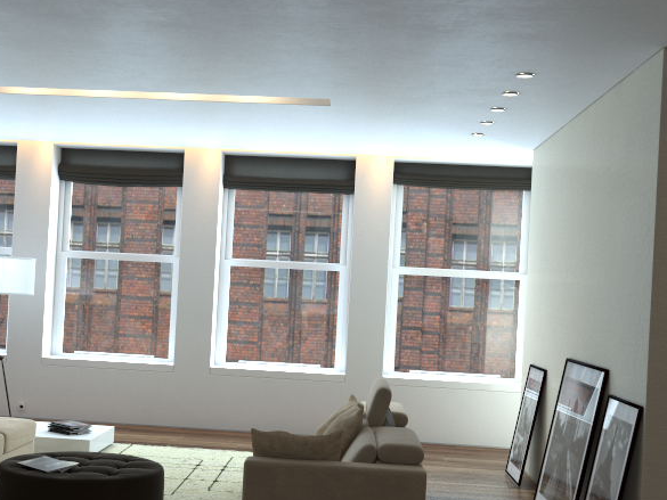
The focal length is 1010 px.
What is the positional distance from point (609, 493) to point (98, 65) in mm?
4269

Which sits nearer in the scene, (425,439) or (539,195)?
(539,195)

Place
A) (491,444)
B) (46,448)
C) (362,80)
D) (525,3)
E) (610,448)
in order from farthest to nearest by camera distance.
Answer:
(491,444)
(46,448)
(362,80)
(610,448)
(525,3)

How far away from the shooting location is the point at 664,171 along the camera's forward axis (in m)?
5.76

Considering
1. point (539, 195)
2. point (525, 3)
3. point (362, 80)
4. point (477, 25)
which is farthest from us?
point (539, 195)

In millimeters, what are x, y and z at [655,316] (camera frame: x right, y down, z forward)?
(1784, 370, 5725)

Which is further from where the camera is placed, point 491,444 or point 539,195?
point 491,444

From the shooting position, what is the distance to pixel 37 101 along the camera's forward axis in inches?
328

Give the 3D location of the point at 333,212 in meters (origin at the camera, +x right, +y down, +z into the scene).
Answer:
(0.00, -0.41, 11.16)

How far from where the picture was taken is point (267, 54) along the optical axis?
6323 millimetres

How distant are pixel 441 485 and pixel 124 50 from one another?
4.33m

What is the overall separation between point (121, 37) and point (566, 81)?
2.88m

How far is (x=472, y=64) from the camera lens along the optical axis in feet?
20.9

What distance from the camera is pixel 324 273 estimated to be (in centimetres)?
1110

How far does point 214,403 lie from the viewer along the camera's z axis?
10722mm

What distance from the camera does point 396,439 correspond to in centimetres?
589

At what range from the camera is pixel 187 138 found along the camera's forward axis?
10.0 metres

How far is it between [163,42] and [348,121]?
276 cm

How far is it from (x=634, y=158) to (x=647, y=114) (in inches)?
12.5

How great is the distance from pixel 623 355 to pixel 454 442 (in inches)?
184

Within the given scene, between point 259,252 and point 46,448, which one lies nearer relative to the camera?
point 46,448

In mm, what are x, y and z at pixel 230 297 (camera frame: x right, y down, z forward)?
(-1133, 529, 11102)

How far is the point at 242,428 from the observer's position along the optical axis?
10.7m
